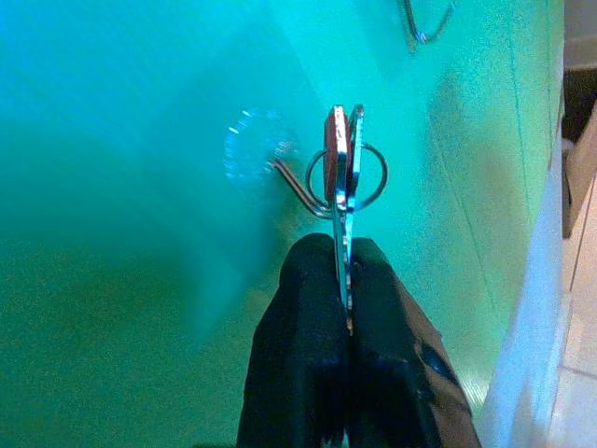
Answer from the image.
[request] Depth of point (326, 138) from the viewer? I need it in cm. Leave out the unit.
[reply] 8.5
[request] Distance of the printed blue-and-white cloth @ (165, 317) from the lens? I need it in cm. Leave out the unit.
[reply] Printed blue-and-white cloth not visible
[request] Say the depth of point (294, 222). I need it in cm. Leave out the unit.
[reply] 11.0
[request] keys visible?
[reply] Yes
